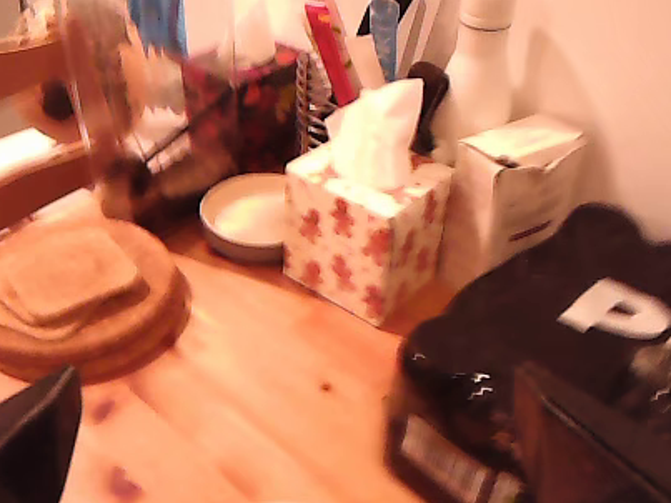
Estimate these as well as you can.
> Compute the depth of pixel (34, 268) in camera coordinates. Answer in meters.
approx. 0.649 meters
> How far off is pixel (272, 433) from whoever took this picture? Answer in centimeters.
approx. 58.3 centimeters
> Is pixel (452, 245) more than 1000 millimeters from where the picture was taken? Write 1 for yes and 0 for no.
0
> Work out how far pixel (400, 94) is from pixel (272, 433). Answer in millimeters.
approx. 290 millimeters
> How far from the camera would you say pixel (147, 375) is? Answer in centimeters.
approx. 62.4 centimeters
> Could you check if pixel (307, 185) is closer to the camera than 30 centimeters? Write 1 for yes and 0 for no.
0
